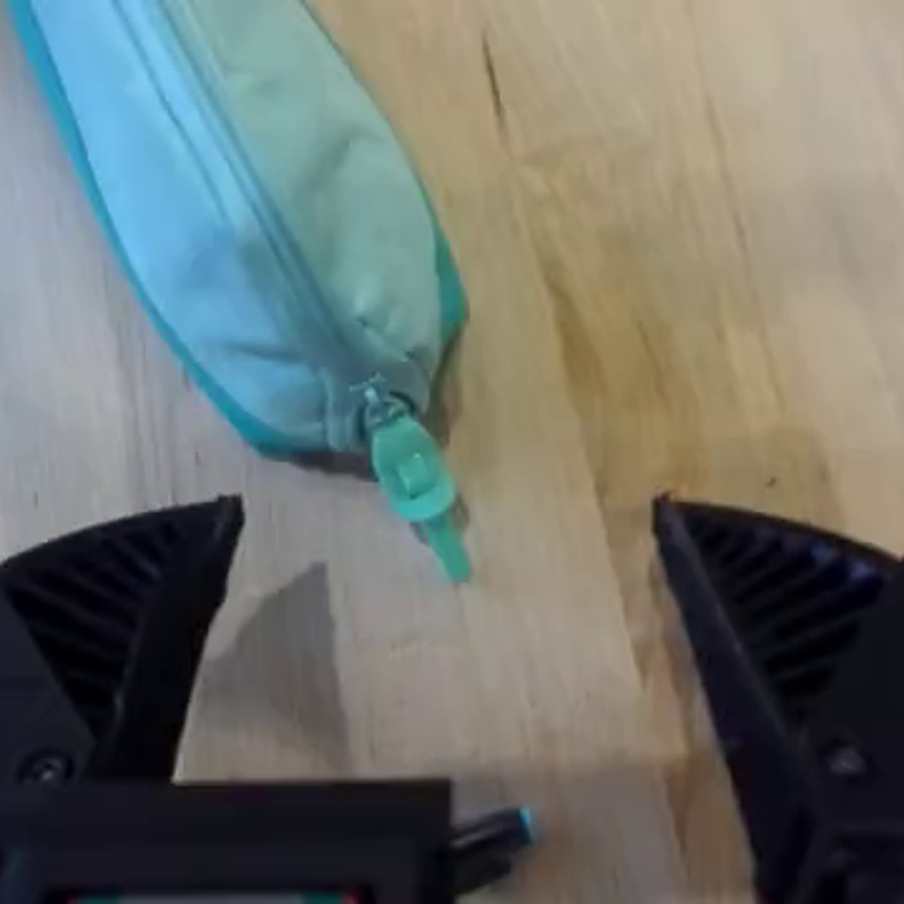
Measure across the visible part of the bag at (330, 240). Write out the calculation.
Physical size ≈ 8.4 cm
Opposite edges: (159, 331), (426, 190)
Size in the image = √((426 - 159)² + (331 - 190)²) = 302 px
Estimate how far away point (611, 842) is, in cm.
24.9
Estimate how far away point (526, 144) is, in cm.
29.6
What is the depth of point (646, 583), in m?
0.263
